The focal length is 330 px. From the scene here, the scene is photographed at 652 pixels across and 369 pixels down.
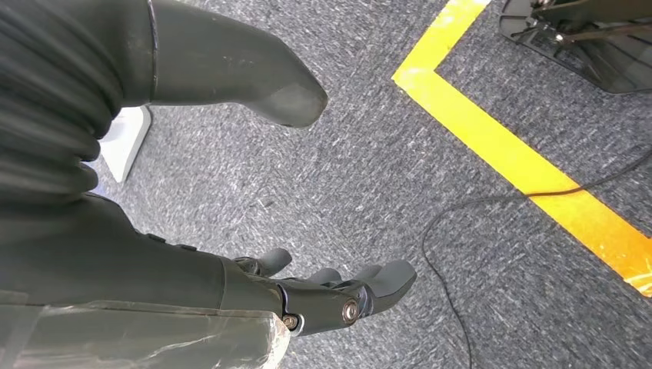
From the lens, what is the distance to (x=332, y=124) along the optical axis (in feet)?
2.284

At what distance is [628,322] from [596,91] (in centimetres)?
33.4

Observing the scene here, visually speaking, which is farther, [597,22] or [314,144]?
[314,144]

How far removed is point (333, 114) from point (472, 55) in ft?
0.913

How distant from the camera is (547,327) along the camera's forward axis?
1.702 feet

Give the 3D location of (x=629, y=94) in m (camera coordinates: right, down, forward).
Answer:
(0.420, -0.131, 0.452)

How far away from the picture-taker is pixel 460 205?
22.66 inches

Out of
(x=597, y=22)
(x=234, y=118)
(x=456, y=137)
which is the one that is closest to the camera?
(x=597, y=22)

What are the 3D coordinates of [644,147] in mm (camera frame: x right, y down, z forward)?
(436, -56, 448)

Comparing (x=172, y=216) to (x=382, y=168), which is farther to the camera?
(x=172, y=216)

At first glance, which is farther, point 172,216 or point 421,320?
point 172,216

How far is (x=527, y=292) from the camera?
20.86 inches

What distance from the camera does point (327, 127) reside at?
2.309ft

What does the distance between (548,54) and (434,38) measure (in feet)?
0.603

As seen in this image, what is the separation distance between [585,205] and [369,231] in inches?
13.90

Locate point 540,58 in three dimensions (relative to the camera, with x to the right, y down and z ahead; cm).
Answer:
(33.1, -20.1, 50.2)

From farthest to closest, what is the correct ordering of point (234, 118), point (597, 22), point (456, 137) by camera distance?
point (234, 118)
point (456, 137)
point (597, 22)

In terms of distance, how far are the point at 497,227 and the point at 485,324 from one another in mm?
170

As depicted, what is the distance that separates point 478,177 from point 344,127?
0.898 feet

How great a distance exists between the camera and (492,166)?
1.791 feet

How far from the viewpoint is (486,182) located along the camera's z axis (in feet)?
1.813

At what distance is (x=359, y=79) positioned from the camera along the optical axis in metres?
0.660

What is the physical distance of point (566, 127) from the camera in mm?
491
